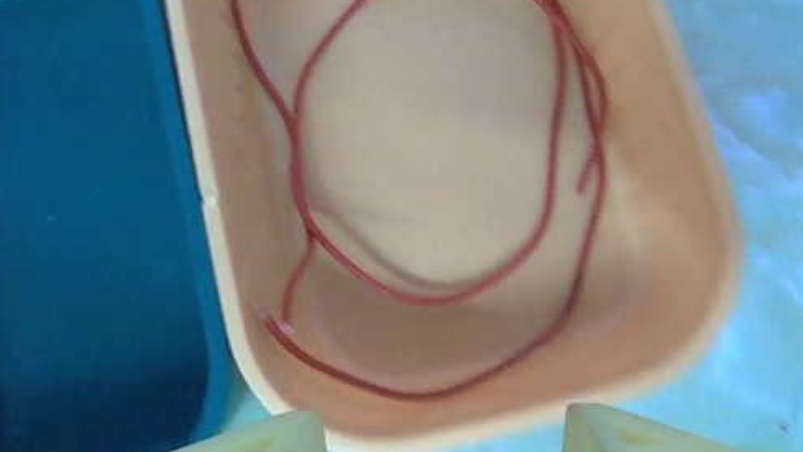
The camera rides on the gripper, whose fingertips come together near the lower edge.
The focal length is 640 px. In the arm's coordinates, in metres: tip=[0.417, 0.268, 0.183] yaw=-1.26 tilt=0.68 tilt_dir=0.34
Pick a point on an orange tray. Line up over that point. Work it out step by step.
Orange tray: pixel (690, 206)
Where the gripper would land: (456, 386)
Gap right in the image ≈ 0.082 m
Gap up in the image ≈ 0.059 m
Image right, in the arm's axes = (cos(yaw), sin(yaw)) = (cos(-1.26), sin(-1.26)) = (0.306, -0.952)
Image up, in the arm's axes = (-sin(yaw), cos(yaw)) = (0.952, 0.306)
Move = gap right * image right + gap up * image up = 0.082 * (0.306, -0.952) + 0.059 * (0.952, 0.306) = (0.081, -0.060) m
Goal = tip + move = (0.417, 0.268) + (0.081, -0.060) = (0.498, 0.208) m
Distance to move = sqrt(0.081^2 + (-0.060)^2) = 0.101 m
Already lined up (within 0.02 m)? 0.101 >= 0.02, so no
